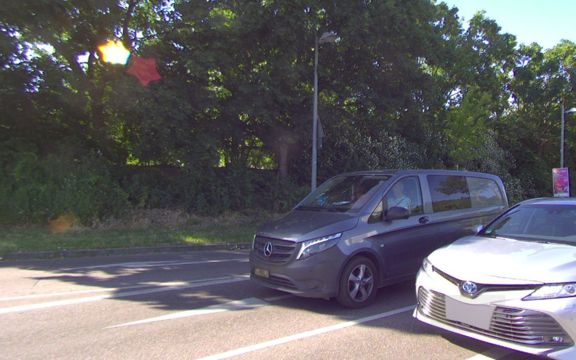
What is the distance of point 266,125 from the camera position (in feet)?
52.0

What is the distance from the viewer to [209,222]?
13779mm

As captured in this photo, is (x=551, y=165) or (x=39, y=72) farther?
(x=551, y=165)

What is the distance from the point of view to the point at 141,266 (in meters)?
8.50

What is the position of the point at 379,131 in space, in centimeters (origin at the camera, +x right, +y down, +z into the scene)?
(490, -252, 2266)

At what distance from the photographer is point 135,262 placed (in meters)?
8.99

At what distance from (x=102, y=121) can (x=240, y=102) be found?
23.6 feet

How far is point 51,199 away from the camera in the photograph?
1253cm

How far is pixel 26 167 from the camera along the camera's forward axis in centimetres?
1303

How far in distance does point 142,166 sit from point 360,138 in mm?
9504

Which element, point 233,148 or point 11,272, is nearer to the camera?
point 11,272

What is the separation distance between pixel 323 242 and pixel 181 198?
10414mm

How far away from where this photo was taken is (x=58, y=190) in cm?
1283

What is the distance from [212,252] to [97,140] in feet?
28.0

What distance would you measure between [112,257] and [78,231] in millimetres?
2971

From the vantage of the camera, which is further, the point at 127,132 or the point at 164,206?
the point at 127,132

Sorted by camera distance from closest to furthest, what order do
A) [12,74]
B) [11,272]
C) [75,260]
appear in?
[11,272]
[75,260]
[12,74]

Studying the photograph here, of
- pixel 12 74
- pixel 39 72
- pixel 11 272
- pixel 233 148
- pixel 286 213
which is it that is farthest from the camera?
pixel 233 148

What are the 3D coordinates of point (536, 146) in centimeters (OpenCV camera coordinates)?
(1819, -235, 2997)

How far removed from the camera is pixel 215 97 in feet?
43.4

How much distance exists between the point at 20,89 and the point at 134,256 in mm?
7982

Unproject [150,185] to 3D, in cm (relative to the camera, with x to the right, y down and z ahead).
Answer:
(-451, 18, 1448)

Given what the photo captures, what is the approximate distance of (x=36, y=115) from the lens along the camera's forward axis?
16195 millimetres
